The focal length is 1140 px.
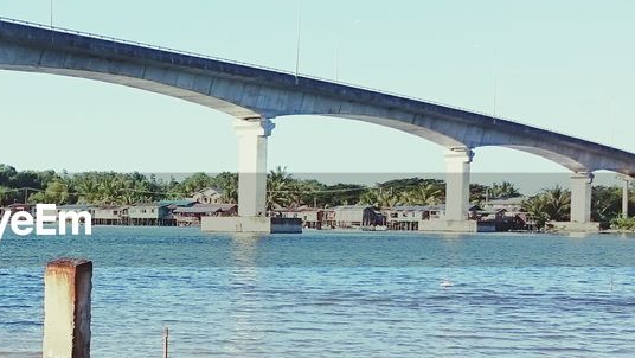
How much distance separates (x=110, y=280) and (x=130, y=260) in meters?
16.0

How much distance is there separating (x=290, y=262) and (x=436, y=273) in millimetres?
8729

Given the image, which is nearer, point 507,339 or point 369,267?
point 507,339

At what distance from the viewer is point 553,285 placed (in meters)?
41.6

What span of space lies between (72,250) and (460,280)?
31.3 metres

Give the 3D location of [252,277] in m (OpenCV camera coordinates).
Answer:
(-2.33, 3.58, 41.06)

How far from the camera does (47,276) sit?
10872 millimetres

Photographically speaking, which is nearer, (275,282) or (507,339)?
(507,339)

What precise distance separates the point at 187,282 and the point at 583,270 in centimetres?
2210

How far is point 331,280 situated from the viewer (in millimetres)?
41287

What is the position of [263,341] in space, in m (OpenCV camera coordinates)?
(-0.98, 2.96, 20.64)

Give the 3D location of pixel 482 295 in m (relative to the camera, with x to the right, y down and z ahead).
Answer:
(4.92, 3.54, 35.22)

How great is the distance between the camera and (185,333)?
70.5ft

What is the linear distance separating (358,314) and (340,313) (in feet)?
1.50

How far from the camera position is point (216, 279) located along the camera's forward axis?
3973cm

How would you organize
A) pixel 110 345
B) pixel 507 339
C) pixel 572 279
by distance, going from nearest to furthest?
pixel 110 345 → pixel 507 339 → pixel 572 279

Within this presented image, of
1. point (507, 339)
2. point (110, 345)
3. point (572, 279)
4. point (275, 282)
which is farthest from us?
point (572, 279)

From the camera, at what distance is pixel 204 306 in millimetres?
28099

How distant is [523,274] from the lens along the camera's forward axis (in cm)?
4846

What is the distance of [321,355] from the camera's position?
62.7ft

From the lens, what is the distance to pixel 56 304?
10569 millimetres

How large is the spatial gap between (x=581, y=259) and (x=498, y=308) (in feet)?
121
